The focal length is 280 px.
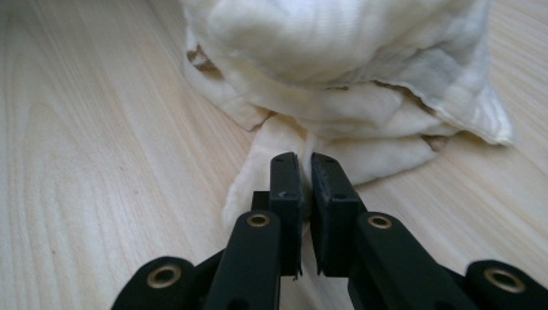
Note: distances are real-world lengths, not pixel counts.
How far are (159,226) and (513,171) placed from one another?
0.154m

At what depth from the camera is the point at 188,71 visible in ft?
0.489

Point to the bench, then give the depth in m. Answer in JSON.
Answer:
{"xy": [97, 160], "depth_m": 0.128}

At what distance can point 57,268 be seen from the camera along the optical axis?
106 mm

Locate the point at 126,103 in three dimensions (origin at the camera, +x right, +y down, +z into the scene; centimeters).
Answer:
(-7.6, -2.6, 14.4)

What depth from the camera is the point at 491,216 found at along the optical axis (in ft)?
0.374

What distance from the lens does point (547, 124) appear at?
135 mm

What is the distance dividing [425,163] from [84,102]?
167 millimetres

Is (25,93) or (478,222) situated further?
(25,93)

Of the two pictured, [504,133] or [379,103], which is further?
[504,133]

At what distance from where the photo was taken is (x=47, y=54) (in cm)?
16.3

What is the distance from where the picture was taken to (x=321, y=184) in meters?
0.081

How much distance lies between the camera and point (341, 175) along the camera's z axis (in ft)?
0.273

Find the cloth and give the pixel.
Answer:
(336, 71)

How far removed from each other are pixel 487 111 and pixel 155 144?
0.139 metres

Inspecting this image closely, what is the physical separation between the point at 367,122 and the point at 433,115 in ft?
0.084

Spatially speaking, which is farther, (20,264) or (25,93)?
(25,93)

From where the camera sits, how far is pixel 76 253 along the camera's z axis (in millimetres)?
109

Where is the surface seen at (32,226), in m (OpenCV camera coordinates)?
(-0.099, 0.030, 0.114)
